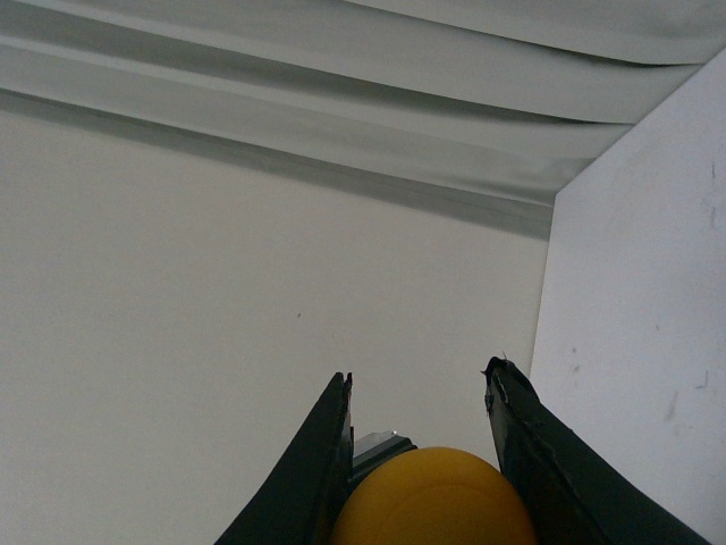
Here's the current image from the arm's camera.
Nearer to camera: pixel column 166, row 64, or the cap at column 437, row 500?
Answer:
the cap at column 437, row 500
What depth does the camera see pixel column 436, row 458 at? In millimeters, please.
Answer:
76mm
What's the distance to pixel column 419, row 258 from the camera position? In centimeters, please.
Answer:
80.6cm
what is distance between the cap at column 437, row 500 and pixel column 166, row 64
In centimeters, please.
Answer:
68.8cm
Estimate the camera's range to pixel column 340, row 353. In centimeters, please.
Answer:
77.8cm
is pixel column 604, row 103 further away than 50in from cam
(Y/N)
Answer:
N
